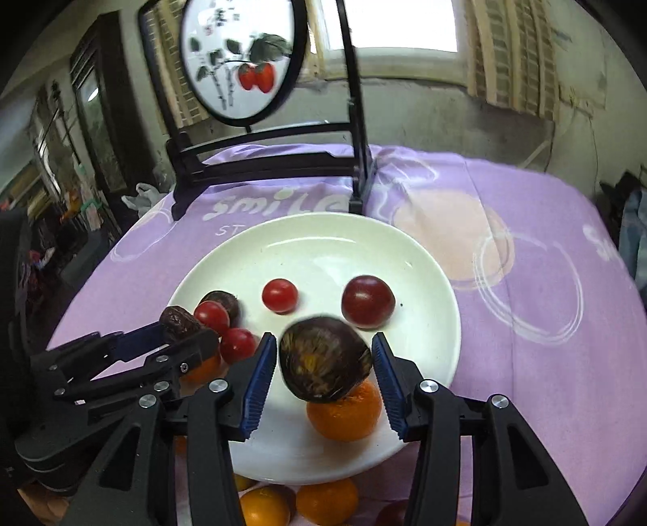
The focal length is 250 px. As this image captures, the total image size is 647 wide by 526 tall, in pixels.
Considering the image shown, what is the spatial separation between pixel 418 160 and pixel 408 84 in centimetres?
55.0

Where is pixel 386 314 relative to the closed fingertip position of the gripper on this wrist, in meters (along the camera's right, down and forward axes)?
(0.044, -0.008, 0.051)

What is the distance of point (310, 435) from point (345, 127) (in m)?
0.33

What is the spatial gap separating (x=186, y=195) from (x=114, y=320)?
0.915 feet

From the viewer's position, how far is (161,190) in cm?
114.1

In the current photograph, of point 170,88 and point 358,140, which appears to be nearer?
point 358,140

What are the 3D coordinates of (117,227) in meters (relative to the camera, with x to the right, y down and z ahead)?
(-1.561, -0.366, 1.370)

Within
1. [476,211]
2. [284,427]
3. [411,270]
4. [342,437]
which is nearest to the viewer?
[342,437]

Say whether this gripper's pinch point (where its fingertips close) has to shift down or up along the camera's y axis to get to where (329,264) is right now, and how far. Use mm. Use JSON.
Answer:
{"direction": "up", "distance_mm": 47}

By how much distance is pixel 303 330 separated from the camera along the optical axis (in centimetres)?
10.9

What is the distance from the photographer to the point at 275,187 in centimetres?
38.6

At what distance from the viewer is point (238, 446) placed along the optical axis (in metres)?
0.13

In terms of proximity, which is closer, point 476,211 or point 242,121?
point 476,211

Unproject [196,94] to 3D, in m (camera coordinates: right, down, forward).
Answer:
(-0.233, -0.327, 0.316)

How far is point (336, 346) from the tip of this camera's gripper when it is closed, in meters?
0.03

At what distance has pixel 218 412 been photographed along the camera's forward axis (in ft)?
0.22

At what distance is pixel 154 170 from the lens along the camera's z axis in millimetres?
1166

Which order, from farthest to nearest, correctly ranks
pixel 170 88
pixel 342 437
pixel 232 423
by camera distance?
pixel 170 88, pixel 342 437, pixel 232 423

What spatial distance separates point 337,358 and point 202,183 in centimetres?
45.4

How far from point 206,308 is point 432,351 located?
0.17 metres

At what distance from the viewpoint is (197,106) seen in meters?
0.78

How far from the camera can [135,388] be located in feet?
0.25

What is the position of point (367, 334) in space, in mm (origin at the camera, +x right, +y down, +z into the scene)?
(34, 47, 194)

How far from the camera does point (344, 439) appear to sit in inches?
4.97

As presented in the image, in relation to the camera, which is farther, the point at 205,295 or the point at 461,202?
the point at 461,202

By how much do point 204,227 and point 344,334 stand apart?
1.049 feet

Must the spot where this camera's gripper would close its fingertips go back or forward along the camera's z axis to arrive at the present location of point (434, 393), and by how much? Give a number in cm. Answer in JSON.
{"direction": "back", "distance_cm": 5.8}
